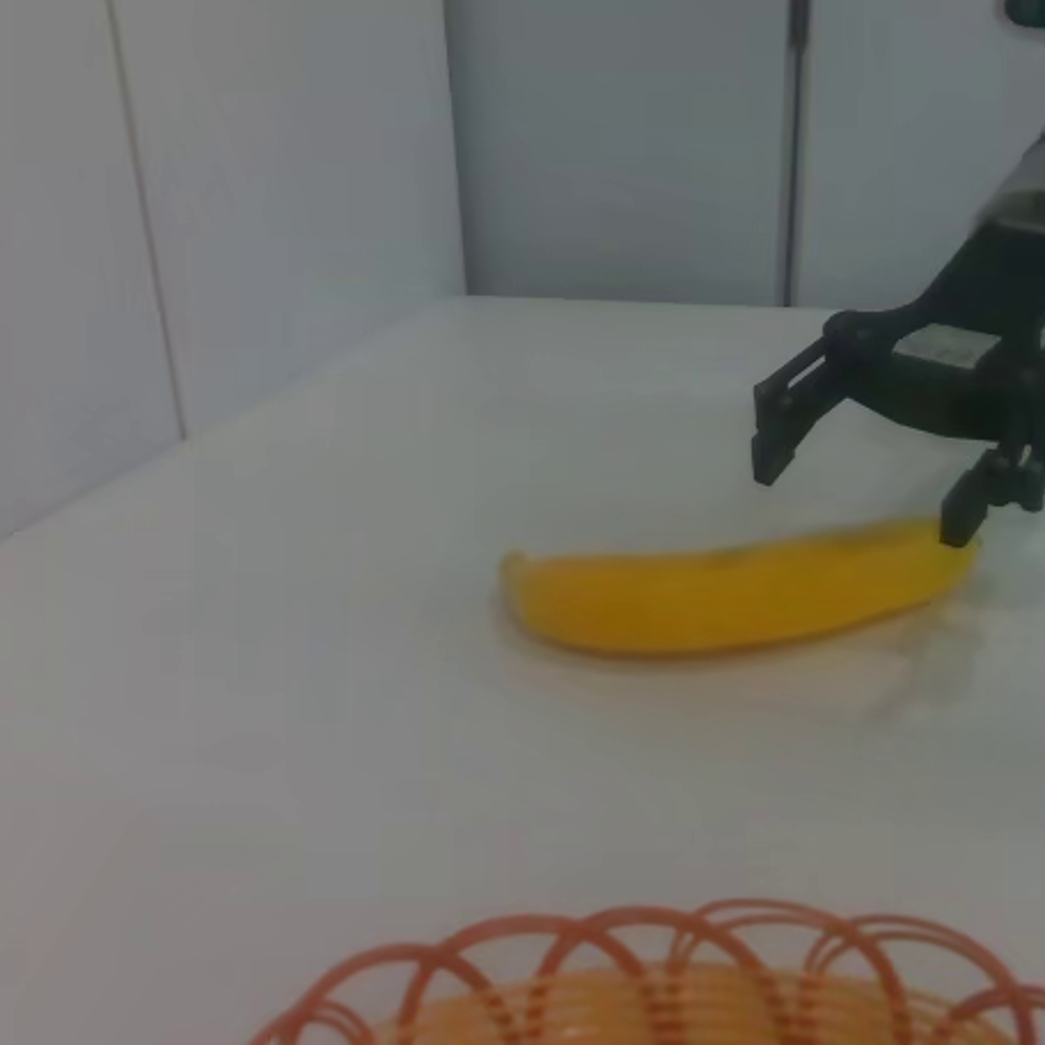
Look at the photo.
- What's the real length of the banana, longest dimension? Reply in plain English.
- Based on the photo, the length of the banana is estimated at 17.4 cm.
